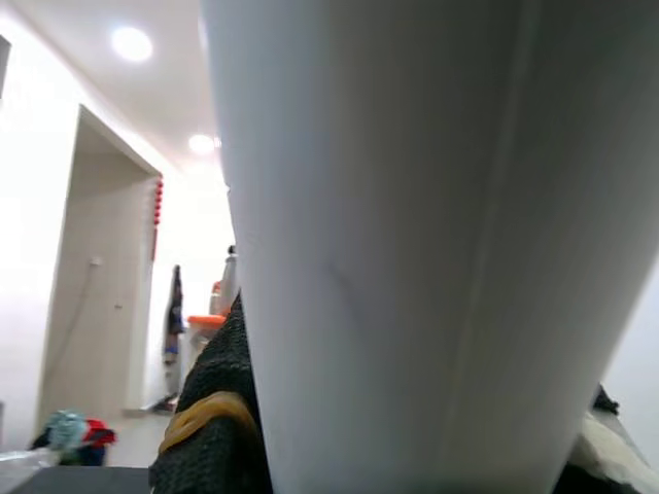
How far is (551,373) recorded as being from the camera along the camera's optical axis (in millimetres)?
55

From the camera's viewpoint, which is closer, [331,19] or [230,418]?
[331,19]

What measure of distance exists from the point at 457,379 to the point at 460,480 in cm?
1.9

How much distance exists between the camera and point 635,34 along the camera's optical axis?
0.04m

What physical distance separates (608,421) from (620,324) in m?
0.02

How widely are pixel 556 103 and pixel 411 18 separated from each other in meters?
0.02

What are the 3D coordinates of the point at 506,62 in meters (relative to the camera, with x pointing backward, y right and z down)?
(-0.039, 0.017, -0.017)

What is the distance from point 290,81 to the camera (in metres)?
0.04

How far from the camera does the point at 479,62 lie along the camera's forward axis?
1.56 inches

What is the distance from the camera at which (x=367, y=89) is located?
0.04 m

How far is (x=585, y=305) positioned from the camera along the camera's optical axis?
0.05 m

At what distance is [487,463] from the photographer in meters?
0.06

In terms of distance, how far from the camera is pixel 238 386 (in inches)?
2.67

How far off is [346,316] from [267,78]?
0.03 metres

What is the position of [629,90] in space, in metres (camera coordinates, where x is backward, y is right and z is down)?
(-0.042, 0.030, -0.015)

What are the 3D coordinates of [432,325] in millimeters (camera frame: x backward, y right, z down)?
(-50, 12, 10)

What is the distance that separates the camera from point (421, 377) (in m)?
0.05
